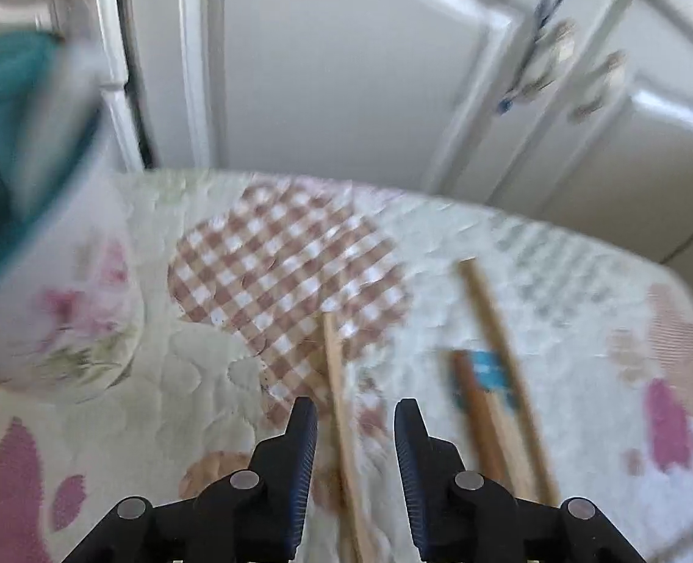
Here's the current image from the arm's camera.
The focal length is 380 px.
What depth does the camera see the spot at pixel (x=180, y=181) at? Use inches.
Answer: approx. 9 in
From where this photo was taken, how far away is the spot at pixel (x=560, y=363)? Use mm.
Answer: approx. 205 mm
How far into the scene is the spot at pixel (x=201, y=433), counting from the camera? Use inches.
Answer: approx. 6 in
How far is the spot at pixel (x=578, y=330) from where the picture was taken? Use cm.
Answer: approx. 22 cm
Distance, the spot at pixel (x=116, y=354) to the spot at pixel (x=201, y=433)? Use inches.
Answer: approx. 2 in
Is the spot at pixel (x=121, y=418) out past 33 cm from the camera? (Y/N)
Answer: N
